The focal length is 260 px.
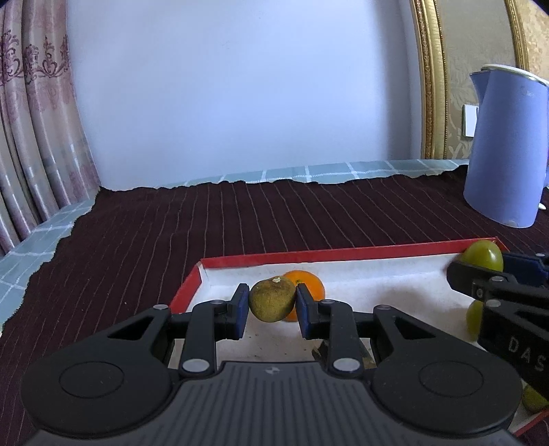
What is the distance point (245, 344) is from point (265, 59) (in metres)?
0.702

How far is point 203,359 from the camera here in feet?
0.208

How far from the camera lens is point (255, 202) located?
397 millimetres

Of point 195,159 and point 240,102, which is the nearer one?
point 240,102

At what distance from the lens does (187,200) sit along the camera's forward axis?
17.42 inches

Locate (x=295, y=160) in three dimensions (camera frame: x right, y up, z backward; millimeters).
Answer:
(72, 207, -759)

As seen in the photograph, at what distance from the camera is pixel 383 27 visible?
0.491 m

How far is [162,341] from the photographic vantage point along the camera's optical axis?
2.98 inches

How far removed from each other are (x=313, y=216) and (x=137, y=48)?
81.5 cm

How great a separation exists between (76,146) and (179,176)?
1.703 feet

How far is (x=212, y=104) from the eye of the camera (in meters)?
0.700

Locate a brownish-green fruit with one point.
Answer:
(272, 299)

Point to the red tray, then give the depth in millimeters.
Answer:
[343, 255], 219 millimeters

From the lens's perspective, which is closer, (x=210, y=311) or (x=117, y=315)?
(x=210, y=311)

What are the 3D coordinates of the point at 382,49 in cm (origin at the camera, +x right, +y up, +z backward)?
(30.2, 49.0, -52.9)

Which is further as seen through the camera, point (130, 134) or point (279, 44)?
point (130, 134)

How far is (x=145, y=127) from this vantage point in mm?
764

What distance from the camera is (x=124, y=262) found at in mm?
303

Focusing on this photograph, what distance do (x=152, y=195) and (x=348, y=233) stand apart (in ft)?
1.356
